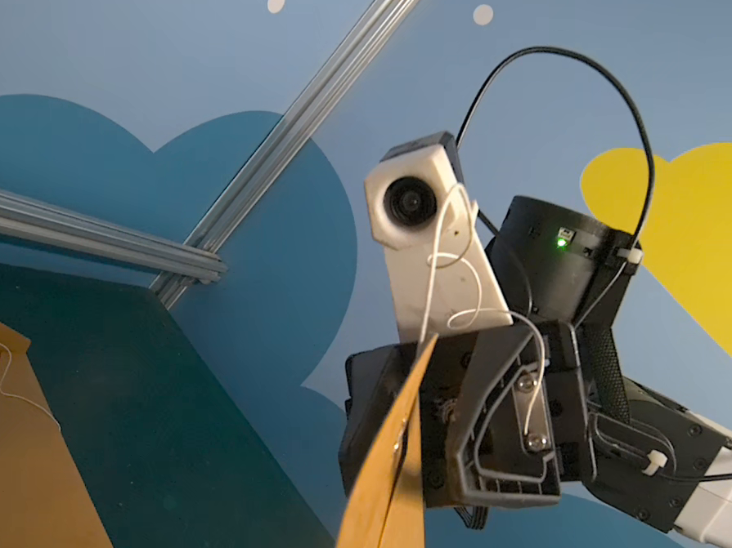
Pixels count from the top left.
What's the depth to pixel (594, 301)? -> 286 mm from the camera.
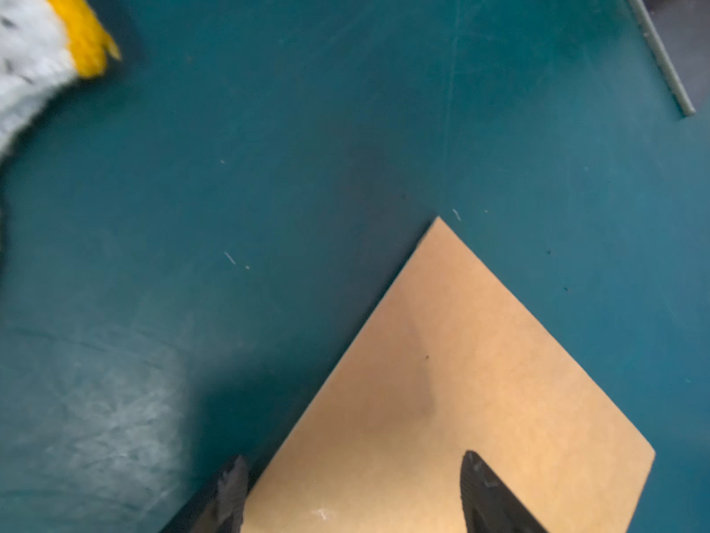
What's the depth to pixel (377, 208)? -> 113 mm from the camera.
